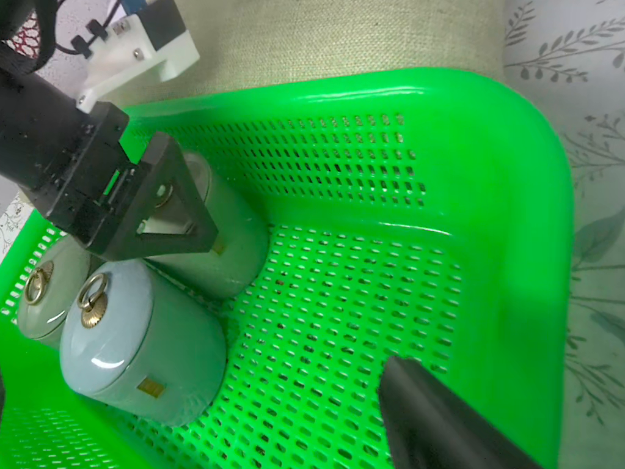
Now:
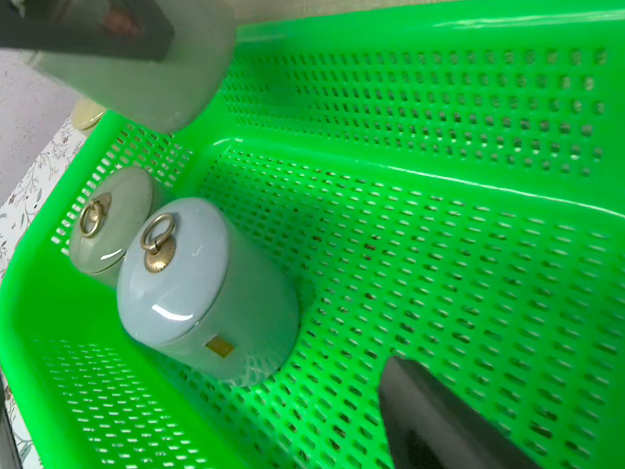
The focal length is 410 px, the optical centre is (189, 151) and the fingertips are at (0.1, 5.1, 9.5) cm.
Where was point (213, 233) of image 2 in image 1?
[139, 285]
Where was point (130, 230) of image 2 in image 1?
[71, 293]
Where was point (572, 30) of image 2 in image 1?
[377, 101]
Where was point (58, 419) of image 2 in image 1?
out of view
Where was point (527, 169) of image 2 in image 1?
[383, 203]
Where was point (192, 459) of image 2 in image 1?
out of view
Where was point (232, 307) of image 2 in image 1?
[162, 350]
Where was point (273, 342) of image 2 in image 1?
[205, 379]
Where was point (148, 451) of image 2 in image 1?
out of view
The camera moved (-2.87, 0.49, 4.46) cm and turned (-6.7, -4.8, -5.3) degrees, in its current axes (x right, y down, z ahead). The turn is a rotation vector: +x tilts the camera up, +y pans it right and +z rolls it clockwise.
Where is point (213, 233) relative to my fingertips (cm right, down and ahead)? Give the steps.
Same point in image 1: (139, 285)
Lens distortion: small
Without the rotation = (139, 285) rotated by (6.7, 4.8, 5.3) degrees = (165, 230)
Shift in x = 165 - 213 = -48 px
Pixels from centre = 165 - 189 = -24 px
Depth = (focal length * move right - pixels from centre * move ahead) / shift = (410 * (-2.87) - (-24) * 4.46) / (-48) = (-1176.7 - (-107.04)) / (-48) = -1069.66 / (-48) = 22.3 cm
Right of the camera ≈ 1.3 cm
Down from the camera ≈ 4.1 cm
From the fingertips = (right, down, depth) - fingertips = (1.3, 4.1, 22.3) - (0.1, 5.1, 9.5) = (1.2, -1.0, 12.8) cm
Between the fingers? no
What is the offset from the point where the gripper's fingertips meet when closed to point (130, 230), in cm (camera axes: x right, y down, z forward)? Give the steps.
Same point in image 1: (71, 293)
Lens distortion: small
Without the rotation = (71, 293) rotated by (6.7, 4.8, 5.3) degrees = (101, 230)
Shift in x = 101 - 130 = -29 px
Pixels from centre = 101 - 189 = -88 px
Depth = (focal length * move right - pixels from centre * move ahead) / shift = (410 * (-2.87) - (-88) * 4.46) / (-29) = (-1176.7 - (-392.48)) / (-29) = -784.22 / (-29) = 27.0 cm
Right of the camera ≈ -3.9 cm
Down from the camera ≈ 4.9 cm
From the fingertips = (right, down, depth) - fingertips = (-3.9, 4.9, 27.0) - (0.1, 5.1, 9.5) = (-4.0, -0.2, 17.5) cm
Between the fingers? no
